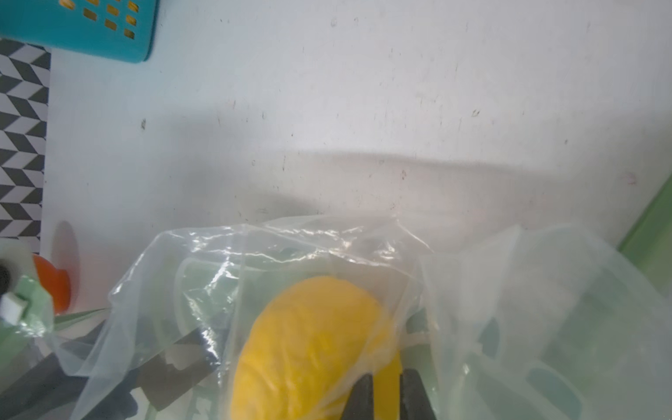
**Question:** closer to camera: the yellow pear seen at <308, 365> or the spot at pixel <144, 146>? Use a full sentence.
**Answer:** Between the yellow pear seen at <308, 365> and the spot at pixel <144, 146>, the one more in the foreground is the yellow pear seen at <308, 365>.

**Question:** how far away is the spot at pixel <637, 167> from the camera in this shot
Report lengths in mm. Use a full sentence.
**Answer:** The camera is separated from the spot at pixel <637, 167> by 88 millimetres.

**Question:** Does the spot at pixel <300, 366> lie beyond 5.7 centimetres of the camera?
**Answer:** Yes.

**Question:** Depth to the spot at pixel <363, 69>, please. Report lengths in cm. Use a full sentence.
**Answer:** The depth of the spot at pixel <363, 69> is 15.3 centimetres.

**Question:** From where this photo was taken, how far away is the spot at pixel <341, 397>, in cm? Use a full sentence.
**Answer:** The spot at pixel <341, 397> lies at roughly 9.3 centimetres from the camera.

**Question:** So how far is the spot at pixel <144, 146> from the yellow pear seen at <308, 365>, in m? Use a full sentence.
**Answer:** The spot at pixel <144, 146> and the yellow pear seen at <308, 365> sit about 0.277 metres from each other.

